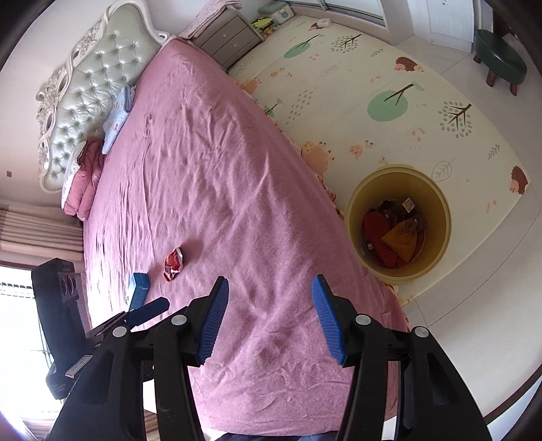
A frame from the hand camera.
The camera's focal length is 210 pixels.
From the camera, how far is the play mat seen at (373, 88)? Its depth is about 72.3 cm.
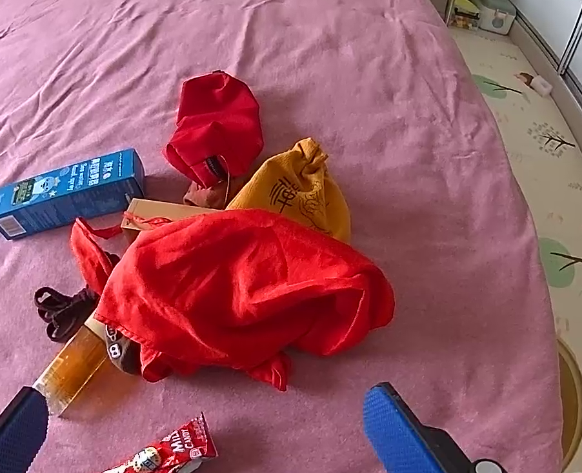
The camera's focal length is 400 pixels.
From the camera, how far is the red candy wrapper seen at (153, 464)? Its depth is about 24.6 cm.
